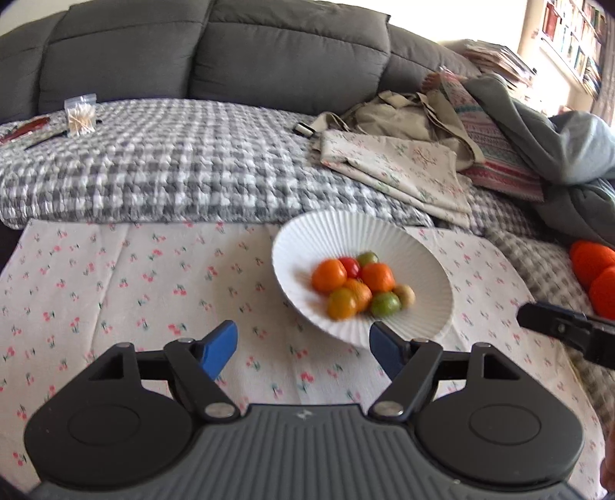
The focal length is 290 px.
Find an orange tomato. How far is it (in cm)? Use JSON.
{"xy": [329, 275], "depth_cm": 28.7}
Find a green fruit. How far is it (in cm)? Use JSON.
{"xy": [385, 304], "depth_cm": 28.5}
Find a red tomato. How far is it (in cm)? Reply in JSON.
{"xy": [351, 264], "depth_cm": 31.5}
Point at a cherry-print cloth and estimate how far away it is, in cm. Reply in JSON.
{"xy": [80, 289], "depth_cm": 24.7}
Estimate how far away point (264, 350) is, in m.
0.253
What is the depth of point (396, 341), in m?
0.105
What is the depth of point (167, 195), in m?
0.348
